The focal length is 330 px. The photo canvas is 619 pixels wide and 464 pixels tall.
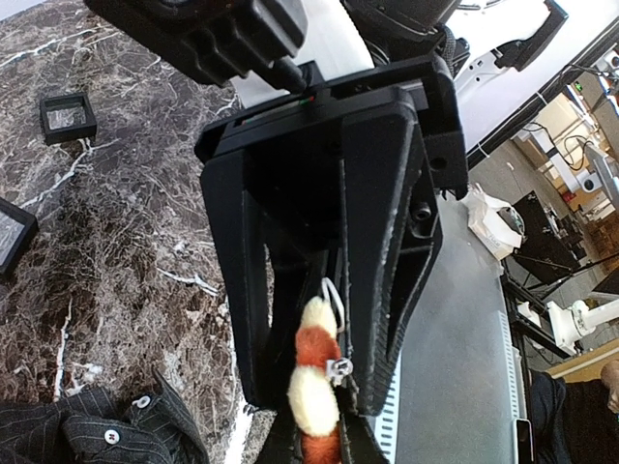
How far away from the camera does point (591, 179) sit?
53.8cm

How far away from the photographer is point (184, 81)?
0.505m

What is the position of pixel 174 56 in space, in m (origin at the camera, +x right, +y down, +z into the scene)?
(-0.033, -0.043, 0.071)

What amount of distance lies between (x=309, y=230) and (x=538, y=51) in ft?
1.275

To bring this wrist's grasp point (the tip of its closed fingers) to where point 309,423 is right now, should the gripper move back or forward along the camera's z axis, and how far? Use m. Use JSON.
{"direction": "back", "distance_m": 0.028}

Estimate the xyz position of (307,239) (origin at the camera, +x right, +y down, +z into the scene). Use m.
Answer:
(0.001, 0.004, 0.133)

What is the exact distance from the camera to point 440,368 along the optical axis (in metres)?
0.464

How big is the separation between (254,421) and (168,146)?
0.355 metres

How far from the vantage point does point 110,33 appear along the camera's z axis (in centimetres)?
47.1

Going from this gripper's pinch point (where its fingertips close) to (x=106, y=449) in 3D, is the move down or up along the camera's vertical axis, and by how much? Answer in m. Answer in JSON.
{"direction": "down", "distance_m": 0.103}

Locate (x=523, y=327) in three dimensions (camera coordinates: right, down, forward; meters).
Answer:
(0.540, 0.242, 0.674)

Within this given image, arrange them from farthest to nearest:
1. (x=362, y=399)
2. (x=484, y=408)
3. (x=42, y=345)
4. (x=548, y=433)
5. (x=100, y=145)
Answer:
(x=548, y=433) → (x=484, y=408) → (x=100, y=145) → (x=42, y=345) → (x=362, y=399)

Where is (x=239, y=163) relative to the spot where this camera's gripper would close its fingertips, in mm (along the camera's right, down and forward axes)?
(-23, -75, 10)

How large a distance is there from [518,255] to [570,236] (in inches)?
29.97

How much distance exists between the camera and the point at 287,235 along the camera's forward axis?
120 millimetres

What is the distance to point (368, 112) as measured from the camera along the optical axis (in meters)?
0.087

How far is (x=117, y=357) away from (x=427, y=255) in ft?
0.909

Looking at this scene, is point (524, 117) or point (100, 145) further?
point (524, 117)

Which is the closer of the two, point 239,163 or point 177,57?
point 177,57

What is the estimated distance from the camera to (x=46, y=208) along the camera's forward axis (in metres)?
0.278

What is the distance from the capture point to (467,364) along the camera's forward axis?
0.504 meters

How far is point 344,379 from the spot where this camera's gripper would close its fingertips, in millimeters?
25

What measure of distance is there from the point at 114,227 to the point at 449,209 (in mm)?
730

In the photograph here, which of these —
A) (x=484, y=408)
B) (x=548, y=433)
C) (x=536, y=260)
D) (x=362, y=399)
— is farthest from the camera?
(x=536, y=260)

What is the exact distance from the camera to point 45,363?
21.0cm

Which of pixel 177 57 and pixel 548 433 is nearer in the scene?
pixel 177 57

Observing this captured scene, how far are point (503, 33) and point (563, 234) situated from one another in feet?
12.264
